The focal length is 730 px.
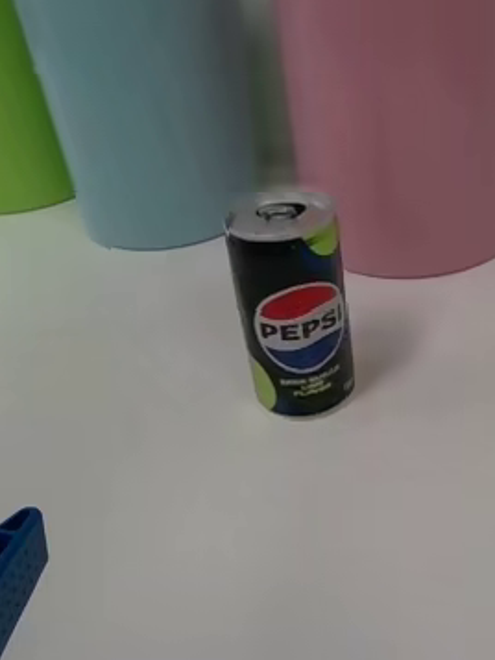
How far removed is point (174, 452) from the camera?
359mm

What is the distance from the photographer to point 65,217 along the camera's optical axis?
634 mm

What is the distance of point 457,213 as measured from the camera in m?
0.44

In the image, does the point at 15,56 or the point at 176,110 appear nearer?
the point at 176,110

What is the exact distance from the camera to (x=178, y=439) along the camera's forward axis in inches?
14.43

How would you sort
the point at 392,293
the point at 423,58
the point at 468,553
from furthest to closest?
the point at 392,293
the point at 423,58
the point at 468,553

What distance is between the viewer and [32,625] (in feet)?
0.94

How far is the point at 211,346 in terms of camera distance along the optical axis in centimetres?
43.1

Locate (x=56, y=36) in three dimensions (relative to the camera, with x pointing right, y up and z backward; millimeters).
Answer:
(-124, 191, -478)

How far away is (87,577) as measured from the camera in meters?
0.30

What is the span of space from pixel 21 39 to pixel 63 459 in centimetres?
37.5

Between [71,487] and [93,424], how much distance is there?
45 millimetres

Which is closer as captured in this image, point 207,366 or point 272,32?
point 207,366

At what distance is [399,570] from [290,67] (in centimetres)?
29.4

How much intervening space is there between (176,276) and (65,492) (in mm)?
205

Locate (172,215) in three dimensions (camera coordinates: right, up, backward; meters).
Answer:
(-0.054, 0.084, -0.540)

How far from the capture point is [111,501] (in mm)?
337

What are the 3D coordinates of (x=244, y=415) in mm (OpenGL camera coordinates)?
(-1, -43, -374)

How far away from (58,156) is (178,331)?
0.897 ft

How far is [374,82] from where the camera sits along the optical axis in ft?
1.30

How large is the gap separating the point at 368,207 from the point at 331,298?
131 millimetres

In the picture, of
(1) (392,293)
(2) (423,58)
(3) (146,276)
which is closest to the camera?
(2) (423,58)

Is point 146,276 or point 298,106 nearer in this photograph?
point 298,106
